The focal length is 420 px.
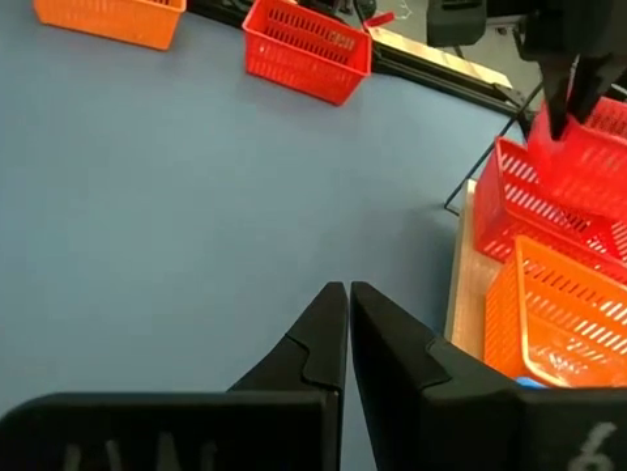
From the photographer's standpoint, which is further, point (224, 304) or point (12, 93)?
point (12, 93)

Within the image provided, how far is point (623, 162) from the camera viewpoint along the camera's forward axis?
0.285 m

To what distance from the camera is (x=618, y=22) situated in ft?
0.716

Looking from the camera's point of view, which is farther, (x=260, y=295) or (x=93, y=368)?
(x=260, y=295)

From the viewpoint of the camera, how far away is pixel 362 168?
1.517ft

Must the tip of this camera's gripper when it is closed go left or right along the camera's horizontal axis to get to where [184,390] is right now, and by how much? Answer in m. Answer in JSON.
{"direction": "left", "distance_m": 0.093}

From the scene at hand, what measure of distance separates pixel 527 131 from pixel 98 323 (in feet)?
2.043

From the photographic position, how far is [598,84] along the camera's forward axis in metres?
0.257

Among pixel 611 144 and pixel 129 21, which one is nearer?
pixel 611 144

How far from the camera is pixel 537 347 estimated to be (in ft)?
1.092

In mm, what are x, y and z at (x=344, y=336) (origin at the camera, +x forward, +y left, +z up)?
(76, -5, -18)

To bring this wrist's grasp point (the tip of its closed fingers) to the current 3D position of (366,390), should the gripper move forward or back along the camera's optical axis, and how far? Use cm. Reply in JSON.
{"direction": "back", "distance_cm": 2.0}

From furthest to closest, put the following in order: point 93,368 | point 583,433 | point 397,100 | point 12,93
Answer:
1. point 397,100
2. point 12,93
3. point 93,368
4. point 583,433

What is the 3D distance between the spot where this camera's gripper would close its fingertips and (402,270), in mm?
292

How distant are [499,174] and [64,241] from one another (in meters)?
0.342

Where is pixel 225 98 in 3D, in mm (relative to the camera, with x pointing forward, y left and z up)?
(459, 95, 147)

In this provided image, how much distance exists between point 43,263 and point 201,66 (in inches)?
11.40

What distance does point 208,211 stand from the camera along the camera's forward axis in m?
0.361

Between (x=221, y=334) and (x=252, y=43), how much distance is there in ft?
1.074

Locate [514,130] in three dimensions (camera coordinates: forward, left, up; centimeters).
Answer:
(63.1, -29.9, 15.7)

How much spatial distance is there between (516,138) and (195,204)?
48.8cm

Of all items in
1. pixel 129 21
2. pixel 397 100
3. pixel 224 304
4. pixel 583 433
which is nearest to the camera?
pixel 583 433

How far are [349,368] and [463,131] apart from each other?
41.4 centimetres

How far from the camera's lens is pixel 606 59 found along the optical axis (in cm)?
24.4

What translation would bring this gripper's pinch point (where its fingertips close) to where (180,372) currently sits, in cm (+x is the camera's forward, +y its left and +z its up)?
(16.7, 9.7, -7.0)

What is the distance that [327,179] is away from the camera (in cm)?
43.2

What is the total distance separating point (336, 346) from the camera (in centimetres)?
7.2
